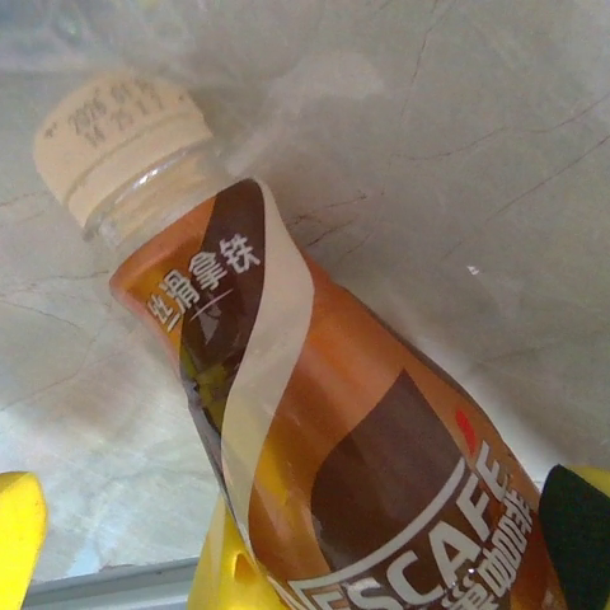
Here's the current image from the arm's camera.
How far must I translate sideways so my jaws align with the brown bottle at (375,489) in mm? -> Right: 13mm.
